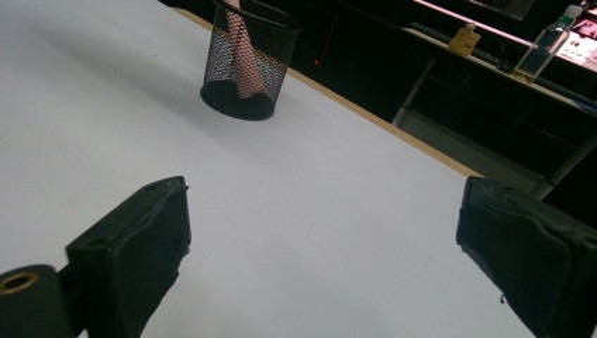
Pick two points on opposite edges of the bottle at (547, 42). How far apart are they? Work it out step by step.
True span: about 7.4 cm
Edges: (540, 36), (557, 50)
Span in pixels = sqrt((557 - 540)^2 + (50 - 36)^2) = 22 px
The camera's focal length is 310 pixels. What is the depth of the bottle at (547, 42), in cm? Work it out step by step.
Distance from the camera = focal length * true span / span in pixels = 310 * 7.4 / 22 = 104.3 cm
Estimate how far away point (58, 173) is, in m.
0.18
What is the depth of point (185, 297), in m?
0.15
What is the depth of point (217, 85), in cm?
30.2
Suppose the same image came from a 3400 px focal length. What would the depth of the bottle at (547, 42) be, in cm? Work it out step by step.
Distance from the camera = focal length * true span / span in pixels = 3400 * 7.4 / 22 = 1143.6 cm
